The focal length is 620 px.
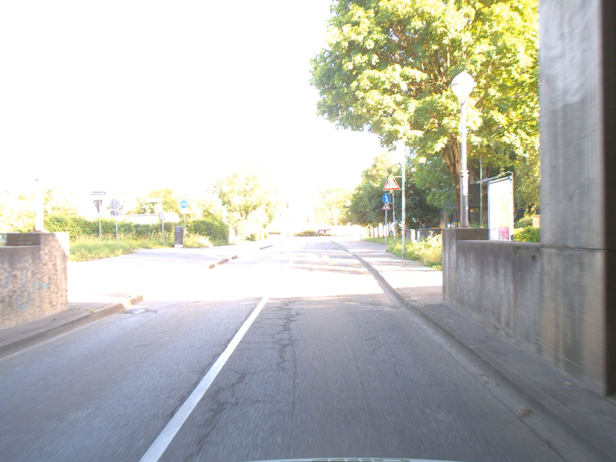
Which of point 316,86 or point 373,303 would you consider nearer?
point 373,303

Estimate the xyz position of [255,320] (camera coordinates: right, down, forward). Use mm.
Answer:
(-901, 1469, 10693)

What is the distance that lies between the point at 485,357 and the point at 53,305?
25.5 ft

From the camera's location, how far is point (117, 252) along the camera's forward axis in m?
33.4

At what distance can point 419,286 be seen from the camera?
15.7 meters

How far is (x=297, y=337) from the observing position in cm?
911

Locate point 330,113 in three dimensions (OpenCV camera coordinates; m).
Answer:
(0.88, -4.24, 23.55)

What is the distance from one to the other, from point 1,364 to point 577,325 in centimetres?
690

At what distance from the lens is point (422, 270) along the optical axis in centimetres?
2201

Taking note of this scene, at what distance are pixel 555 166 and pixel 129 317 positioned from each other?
29.1ft

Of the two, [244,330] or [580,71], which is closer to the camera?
[580,71]

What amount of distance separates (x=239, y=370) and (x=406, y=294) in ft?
25.3

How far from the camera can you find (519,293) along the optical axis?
7529mm

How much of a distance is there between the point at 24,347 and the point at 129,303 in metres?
5.07

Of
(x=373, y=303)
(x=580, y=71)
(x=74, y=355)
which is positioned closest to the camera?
(x=580, y=71)

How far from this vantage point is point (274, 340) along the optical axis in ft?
29.5

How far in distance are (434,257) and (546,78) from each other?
712 inches

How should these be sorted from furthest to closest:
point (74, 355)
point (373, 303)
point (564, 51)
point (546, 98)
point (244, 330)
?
point (373, 303) > point (244, 330) > point (74, 355) > point (546, 98) > point (564, 51)

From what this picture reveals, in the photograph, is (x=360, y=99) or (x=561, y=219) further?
(x=360, y=99)

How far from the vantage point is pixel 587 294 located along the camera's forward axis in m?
5.63

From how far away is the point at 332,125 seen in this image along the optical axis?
21.7 meters

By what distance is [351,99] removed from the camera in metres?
20.5

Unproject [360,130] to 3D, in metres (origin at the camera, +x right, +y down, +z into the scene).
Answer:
(2.05, -3.70, 24.00)
